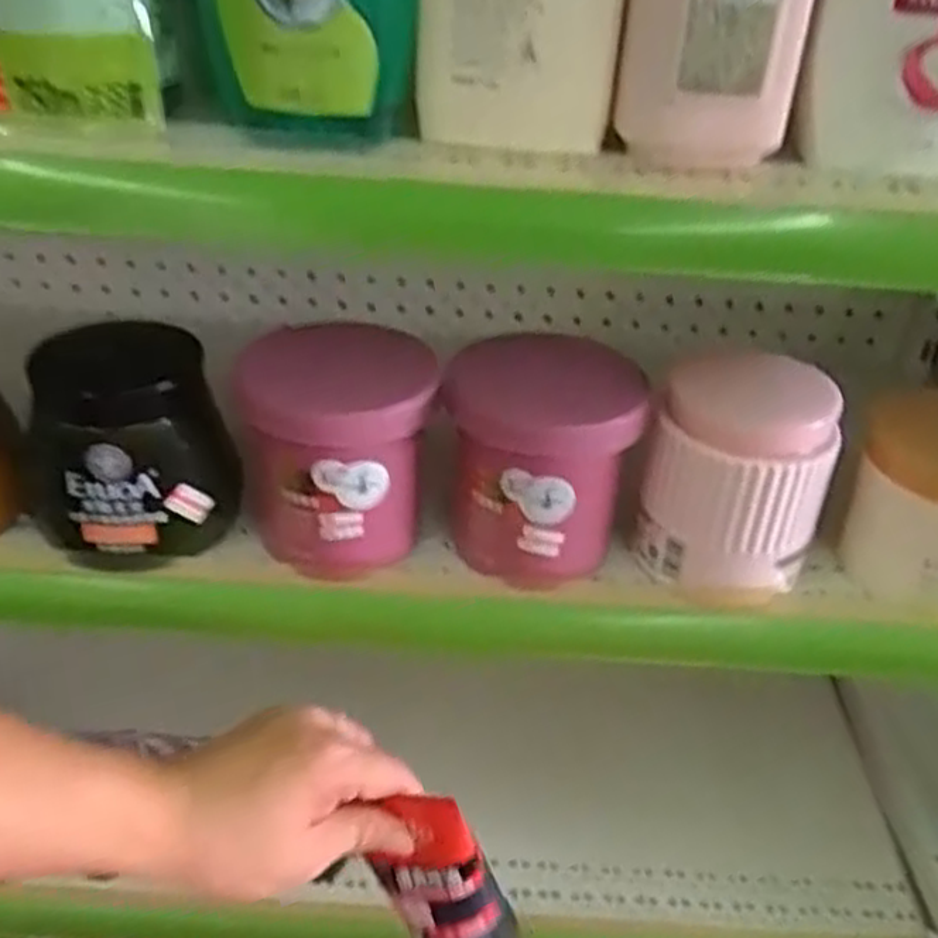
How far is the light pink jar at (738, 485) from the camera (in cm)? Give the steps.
Opposite edges: (738, 349), (738, 592)
True size ≈ 13.4 cm
Size in the image = 592 - 349 = 243 px
Focal length ≈ 990 px
Distance from the camera = focal length · true size / size in the image = 990 · 13.4 / 243 = 54.6 cm
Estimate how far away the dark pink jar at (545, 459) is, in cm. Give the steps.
Opposite edges: (545, 332), (545, 587)
True size ≈ 14.5 cm
Size in the image = 587 - 332 = 255 px
Distance from the camera = focal length · true size / size in the image = 990 · 14.5 / 255 = 56.3 cm
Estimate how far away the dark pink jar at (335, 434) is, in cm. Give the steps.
Opposite edges: (335, 321), (335, 578)
True size ≈ 14.7 cm
Size in the image = 578 - 321 = 257 px
Distance from the camera = focal length · true size / size in the image = 990 · 14.7 / 257 = 56.6 cm
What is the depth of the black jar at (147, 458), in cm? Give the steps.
Opposite edges: (134, 319), (134, 567)
True size ≈ 14.0 cm
Size in the image = 567 - 319 = 248 px
Distance from the camera = focal length · true size / size in the image = 990 · 14.0 / 248 = 55.9 cm
